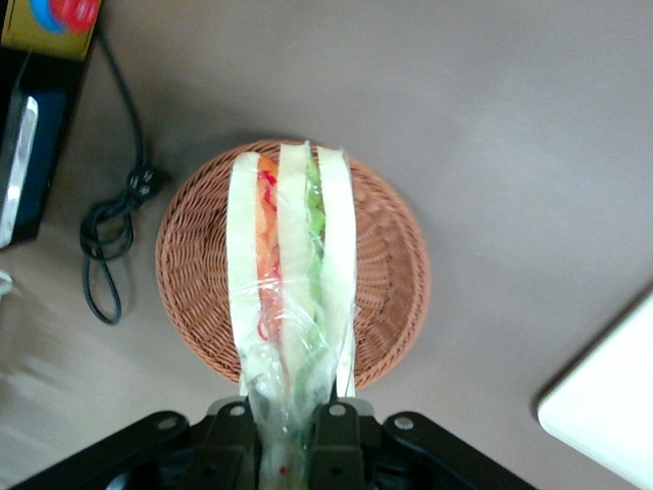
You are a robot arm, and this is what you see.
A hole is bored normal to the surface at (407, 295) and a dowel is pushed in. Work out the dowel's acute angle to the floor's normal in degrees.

68°

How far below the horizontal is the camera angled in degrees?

71°

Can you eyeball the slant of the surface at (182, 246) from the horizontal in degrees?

58°

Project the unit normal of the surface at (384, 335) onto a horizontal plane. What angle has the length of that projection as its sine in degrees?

62°

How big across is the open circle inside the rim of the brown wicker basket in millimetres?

267 mm

